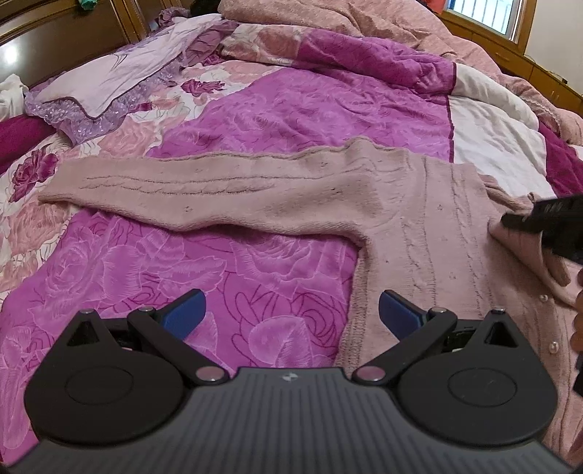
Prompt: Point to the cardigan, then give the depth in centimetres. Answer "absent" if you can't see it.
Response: <430, 233>, 26 cm

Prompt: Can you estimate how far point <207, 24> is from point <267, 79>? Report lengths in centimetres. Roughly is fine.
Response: 31 cm.

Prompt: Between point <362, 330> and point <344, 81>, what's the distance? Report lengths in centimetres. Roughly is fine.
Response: 56 cm.

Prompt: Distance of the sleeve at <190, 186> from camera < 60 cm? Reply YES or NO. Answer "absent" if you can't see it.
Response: YES.

